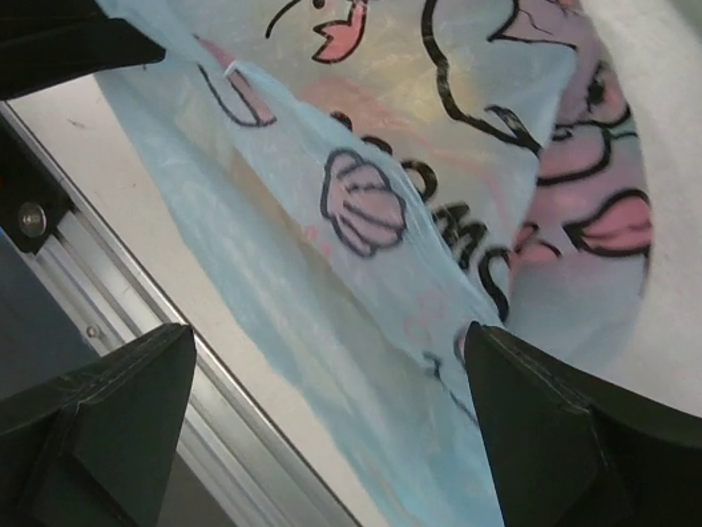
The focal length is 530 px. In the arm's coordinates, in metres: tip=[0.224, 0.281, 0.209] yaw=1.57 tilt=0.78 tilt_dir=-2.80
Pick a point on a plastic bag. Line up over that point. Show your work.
Plastic bag: at (383, 136)
Where the gripper would land: (378, 282)
Error right in the picture ≈ -0.004 m
Error up in the picture ≈ 0.062 m
Picture right, in the arm's axes = (cos(yaw), sin(yaw)) = (cos(1.57), sin(1.57)) = (0.001, 1.000)
Picture up, in the arm's axes = (-sin(yaw), cos(yaw)) = (-1.000, 0.001)
Move = error right · picture right + error up · picture up = -0.004 · (0.001, 1.000) + 0.062 · (-1.000, 0.001) = (-0.062, -0.004) m
Goal = tip + move = (0.224, 0.281) + (-0.062, -0.004) = (0.162, 0.277) m
Length of the move = √((-0.062)² + (-0.004)²) = 0.062 m
Already lined up (within 0.02 m)? 0.062 ≥ 0.02, so no
